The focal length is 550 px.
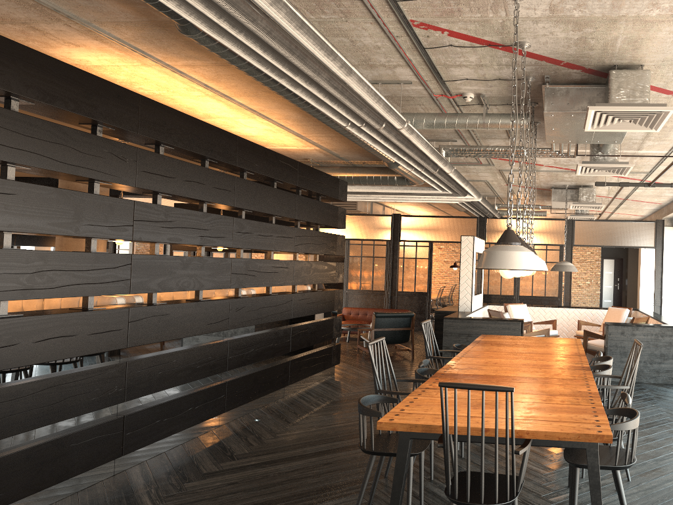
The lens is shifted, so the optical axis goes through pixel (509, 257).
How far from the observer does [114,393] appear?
3817 mm

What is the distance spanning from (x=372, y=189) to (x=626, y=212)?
745 centimetres

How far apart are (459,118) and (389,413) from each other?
116 inches

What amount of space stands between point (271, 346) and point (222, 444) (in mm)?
1429

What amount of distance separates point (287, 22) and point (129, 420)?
10.4ft

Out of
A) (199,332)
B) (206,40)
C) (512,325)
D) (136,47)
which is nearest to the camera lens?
(206,40)

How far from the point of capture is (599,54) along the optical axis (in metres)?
3.87

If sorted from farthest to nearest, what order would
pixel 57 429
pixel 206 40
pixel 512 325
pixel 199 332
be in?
pixel 512 325 > pixel 199 332 > pixel 57 429 > pixel 206 40

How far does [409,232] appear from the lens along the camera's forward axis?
1246 centimetres

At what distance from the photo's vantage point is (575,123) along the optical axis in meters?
4.83

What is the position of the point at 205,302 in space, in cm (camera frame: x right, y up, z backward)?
(-266, -39, -478)

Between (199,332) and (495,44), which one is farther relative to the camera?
(199,332)

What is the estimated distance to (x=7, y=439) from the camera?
3.14 metres

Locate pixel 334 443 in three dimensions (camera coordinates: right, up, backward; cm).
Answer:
(-152, -161, -475)

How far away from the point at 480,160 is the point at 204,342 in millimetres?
4210

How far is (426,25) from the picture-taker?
3502 millimetres

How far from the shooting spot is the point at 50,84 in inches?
129

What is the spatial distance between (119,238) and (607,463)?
3.61m

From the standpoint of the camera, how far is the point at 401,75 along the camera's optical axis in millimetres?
4420

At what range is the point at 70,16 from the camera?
353cm

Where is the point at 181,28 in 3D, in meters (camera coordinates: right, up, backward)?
(-1.79, 1.25, -2.97)

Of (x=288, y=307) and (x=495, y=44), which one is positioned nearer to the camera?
(x=495, y=44)

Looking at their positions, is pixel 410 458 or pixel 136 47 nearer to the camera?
pixel 410 458
